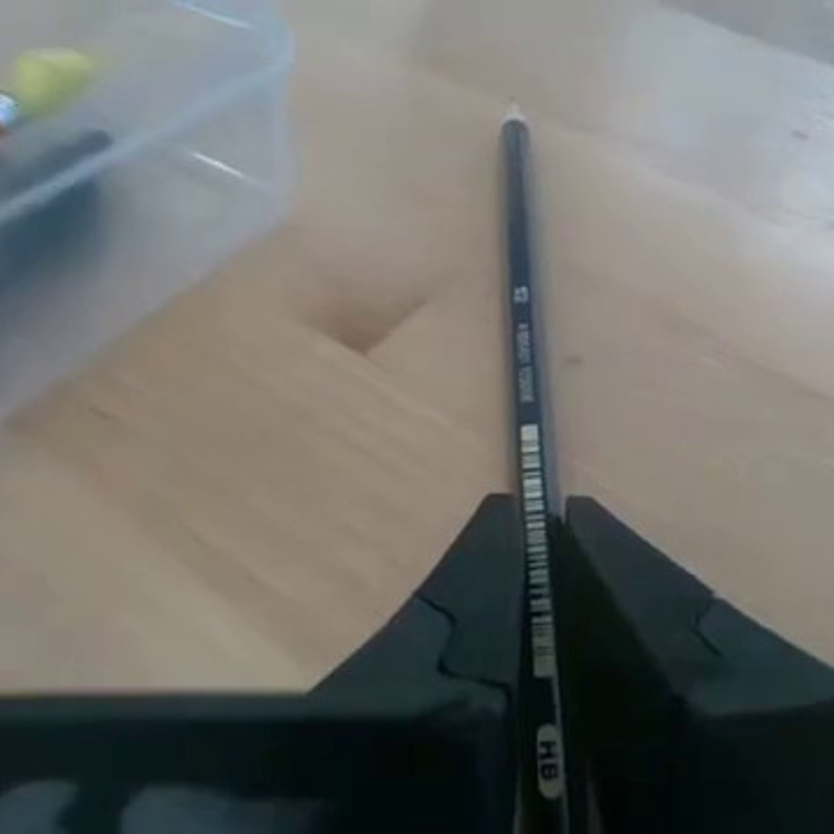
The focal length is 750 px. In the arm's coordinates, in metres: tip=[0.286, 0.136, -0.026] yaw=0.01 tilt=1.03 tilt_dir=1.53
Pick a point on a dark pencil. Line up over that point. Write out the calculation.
Dark pencil: pixel (520, 348)
Where the gripper would land: (553, 543)
Error right in the picture ≈ -0.006 m
Error up in the picture ≈ 0.031 m
Picture right, in the arm's axes = (cos(yaw), sin(yaw)) = (cos(0.01), sin(0.01)) = (1.000, 0.010)
Picture up, in the arm's axes = (-sin(yaw), cos(yaw)) = (-0.010, 1.000)
Move = error right · picture right + error up · picture up = -0.006 · (1.000, 0.010) + 0.031 · (-0.010, 1.000) = (-0.006, 0.031) m
New position = tip + move = (0.286, 0.136) + (-0.006, 0.031) = (0.280, 0.167) m
Distance to move = √((-0.006)² + 0.031²) = 0.032 m
Lined up to begin with (within 0.02 m)? 0.032 ≥ 0.02, so no
